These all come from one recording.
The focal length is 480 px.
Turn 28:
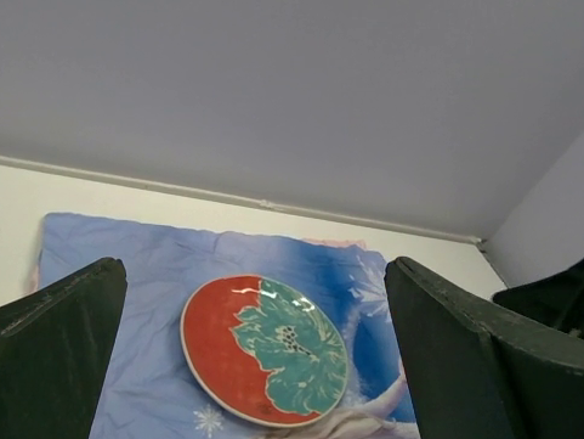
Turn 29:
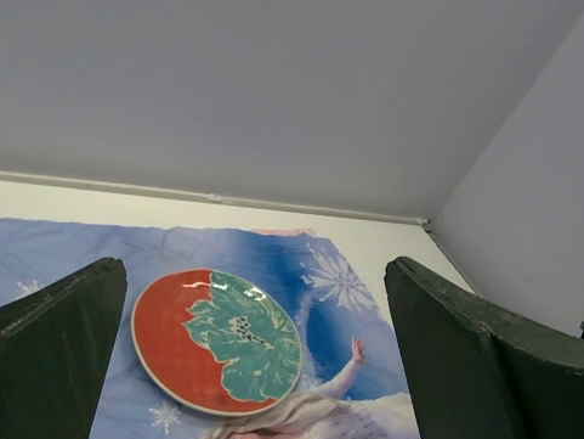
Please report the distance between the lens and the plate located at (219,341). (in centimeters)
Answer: 58.4
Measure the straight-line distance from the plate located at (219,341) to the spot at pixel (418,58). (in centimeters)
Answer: 57.4
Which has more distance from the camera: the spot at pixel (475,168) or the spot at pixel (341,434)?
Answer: spot at pixel (475,168)
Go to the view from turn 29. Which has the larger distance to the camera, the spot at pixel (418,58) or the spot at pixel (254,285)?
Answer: spot at pixel (418,58)
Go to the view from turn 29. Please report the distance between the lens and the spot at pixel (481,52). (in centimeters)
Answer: 85.9
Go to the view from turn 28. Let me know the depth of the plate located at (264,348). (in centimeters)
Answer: 58.3
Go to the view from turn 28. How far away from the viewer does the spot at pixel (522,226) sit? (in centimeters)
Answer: 102.7
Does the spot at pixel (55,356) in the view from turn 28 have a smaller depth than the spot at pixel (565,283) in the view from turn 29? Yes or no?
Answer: Yes.
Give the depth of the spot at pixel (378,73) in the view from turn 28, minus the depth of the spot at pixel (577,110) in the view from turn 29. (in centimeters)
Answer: -12.6
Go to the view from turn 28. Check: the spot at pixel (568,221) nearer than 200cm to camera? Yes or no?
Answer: Yes.
